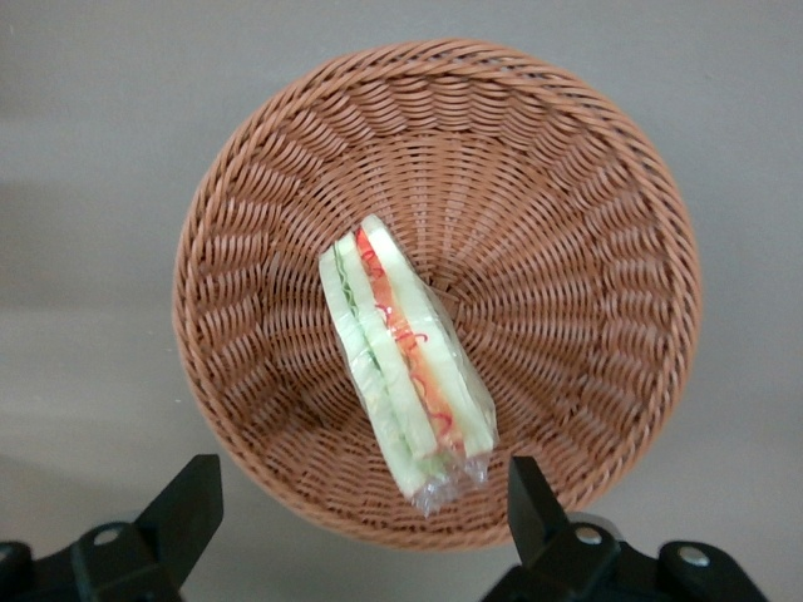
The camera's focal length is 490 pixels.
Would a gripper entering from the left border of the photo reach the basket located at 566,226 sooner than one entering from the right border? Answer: No
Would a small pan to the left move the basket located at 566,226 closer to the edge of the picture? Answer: Yes
